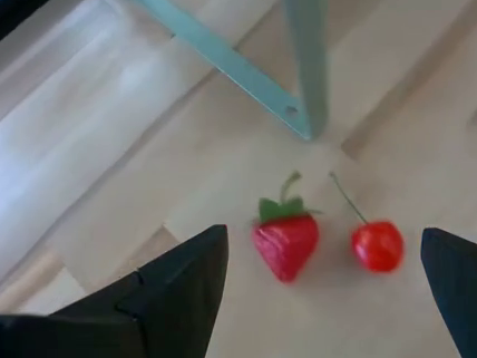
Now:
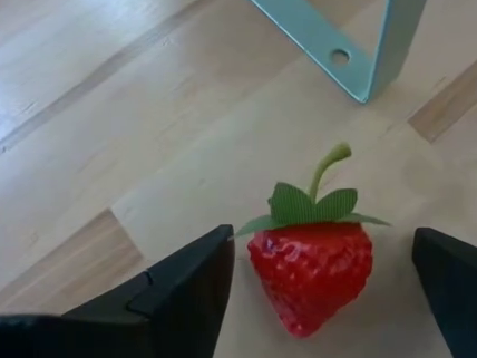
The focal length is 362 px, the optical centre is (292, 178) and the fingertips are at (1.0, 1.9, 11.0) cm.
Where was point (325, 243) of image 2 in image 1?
[289, 227]
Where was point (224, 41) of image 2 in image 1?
[219, 110]
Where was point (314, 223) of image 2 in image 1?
[283, 217]
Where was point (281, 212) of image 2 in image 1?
[264, 214]
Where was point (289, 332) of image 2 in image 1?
[279, 281]
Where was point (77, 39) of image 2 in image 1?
[123, 117]
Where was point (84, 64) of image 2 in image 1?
[130, 134]
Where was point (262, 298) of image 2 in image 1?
[262, 264]
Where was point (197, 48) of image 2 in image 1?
[202, 116]
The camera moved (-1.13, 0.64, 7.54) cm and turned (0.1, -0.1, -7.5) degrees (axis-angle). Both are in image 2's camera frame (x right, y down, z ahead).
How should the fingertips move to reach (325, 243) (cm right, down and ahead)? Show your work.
In image 1: (289, 227)
Lens distortion: small
Without the rotation = (289, 227) rotated by (-0.1, 0.1, 7.5) degrees = (283, 227)
Parallax in x = 283 − 325 = -42 px
Pixels from centre = 283 − 292 = -9 px
Depth = (focal length × move right − pixels from centre × move ahead) ÷ parallax = (362 × (-1.13) − (-9) × 7.54) ÷ (-42) = (-409.06 − (-67.86)) ÷ (-42) = -341.2 ÷ (-42) = 8.1 cm
Right of the camera = (x − centre x) × depth ÷ focal length = (325 − 292) × 8.1 ÷ 362 = 0.7 cm
Down from the camera = (y − centre y) × depth ÷ focal length = (243 − 178) × 8.1 ÷ 362 = 1.5 cm
Offset = (right, down, depth) − fingertips = (0.7, 1.5, 8.1) − (1.0, 1.9, 11.0) = (-0.3, -0.4, -2.9) cm
Between the fingers? maybe
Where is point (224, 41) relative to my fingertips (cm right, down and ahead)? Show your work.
In image 1: (219, 110)
Lens distortion: small
Without the rotation = (219, 110) rotated by (-0.1, 0.1, 7.5) degrees = (229, 102)
Parallax in y = 102 − 41 = 61 px
Pixels from centre = 102 − 178 = -76 px
Depth = (focal length × move down − pixels from centre × move ahead) ÷ parallax = (362 × 0.64 − (-76) × 7.54) ÷ 61 = (231.68 − (-573.04)) ÷ 61 = 804.72 ÷ 61 = 13.2 cm
Right of the camera = (x − centre x) × depth ÷ focal length = (224 − 292) × 13.2 ÷ 362 = -2.5 cm
Down from the camera = (y − centre y) × depth ÷ focal length = (41 − 178) × 13.2 ÷ 362 = -5.0 cm
Offset = (right, down, depth) − fingertips = (-2.5, -5.0, 13.2) − (1.0, 1.9, 11.0) = (-3.5, -6.9, 2.2) cm
Between the fingers? no
